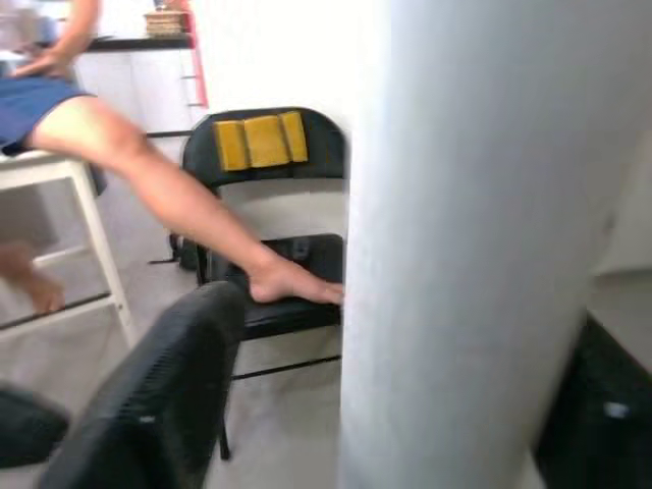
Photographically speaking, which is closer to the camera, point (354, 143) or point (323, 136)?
point (354, 143)

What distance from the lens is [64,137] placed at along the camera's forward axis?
2.498 feet

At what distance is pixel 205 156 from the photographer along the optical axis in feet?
2.888

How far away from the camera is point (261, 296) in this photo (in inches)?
32.83

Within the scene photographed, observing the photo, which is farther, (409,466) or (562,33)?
(409,466)

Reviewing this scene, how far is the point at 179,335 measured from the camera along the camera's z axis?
0.071 metres

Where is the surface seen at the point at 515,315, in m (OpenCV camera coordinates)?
(0.027, 0.011, 0.059)

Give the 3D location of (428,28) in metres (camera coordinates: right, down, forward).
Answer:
(0.012, -0.026, 0.049)

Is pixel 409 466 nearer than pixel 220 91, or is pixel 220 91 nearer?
pixel 409 466

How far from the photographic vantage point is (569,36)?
0.046 m

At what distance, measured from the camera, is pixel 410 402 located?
0.067 metres

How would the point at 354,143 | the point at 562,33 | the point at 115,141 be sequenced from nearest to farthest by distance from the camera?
the point at 562,33 < the point at 354,143 < the point at 115,141

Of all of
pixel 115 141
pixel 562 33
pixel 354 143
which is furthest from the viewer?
pixel 115 141

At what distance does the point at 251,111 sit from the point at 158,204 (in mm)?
288

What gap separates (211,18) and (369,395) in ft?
3.032

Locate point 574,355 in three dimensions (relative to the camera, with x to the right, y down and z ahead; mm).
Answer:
(39, 19, 66)

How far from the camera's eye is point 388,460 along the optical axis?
74mm

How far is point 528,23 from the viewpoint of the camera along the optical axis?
1.82 inches

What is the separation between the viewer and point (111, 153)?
0.761 meters

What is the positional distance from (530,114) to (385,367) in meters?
0.043

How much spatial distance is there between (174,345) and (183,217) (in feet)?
2.431

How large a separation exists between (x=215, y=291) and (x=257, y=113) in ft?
2.826

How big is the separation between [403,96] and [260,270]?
766 mm
